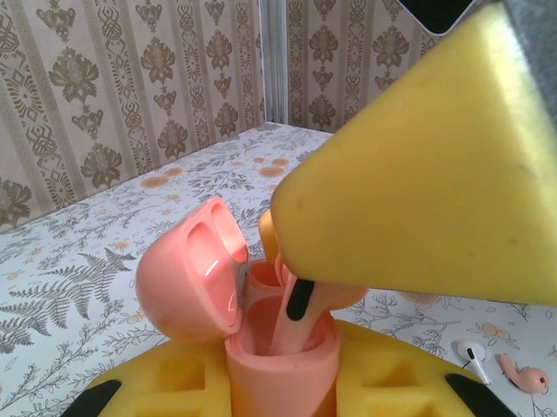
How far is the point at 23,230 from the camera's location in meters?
0.446

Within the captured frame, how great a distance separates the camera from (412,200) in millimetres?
43

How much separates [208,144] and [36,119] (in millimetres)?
320

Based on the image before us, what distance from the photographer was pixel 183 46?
0.624m

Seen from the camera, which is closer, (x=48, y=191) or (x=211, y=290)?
(x=211, y=290)

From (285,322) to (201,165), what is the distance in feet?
1.860

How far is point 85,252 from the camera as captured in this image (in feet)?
1.321

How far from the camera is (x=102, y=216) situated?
1.539 feet

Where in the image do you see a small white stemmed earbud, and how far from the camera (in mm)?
(473,354), 258 mm

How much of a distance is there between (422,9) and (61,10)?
1.708ft

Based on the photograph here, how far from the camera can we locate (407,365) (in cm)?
6.6

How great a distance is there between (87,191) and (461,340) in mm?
536

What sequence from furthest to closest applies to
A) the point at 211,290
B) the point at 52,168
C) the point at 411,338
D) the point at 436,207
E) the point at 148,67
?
the point at 148,67
the point at 52,168
the point at 411,338
the point at 211,290
the point at 436,207

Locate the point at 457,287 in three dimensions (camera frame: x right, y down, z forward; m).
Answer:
(0.021, 0.009, 0.041)

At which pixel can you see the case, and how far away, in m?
(191, 279), 0.054 m

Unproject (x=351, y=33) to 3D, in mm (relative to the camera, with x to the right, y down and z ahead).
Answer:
(140, -335, 681)

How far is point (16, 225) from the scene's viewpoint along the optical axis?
48.7 cm

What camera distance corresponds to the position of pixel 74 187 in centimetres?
53.7

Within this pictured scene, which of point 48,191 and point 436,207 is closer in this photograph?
point 436,207
